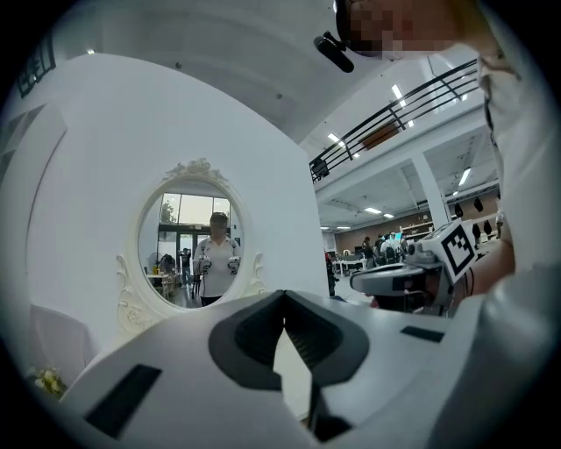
The point at (283, 176) is at a depth of 833 mm.
The point at (394, 151) is at a depth of 1703 mm.
The point at (302, 214) is at a depth of 870 mm.
The point at (254, 338) is at a depth of 65 mm.
The point at (333, 325) is at a depth of 53 mm.
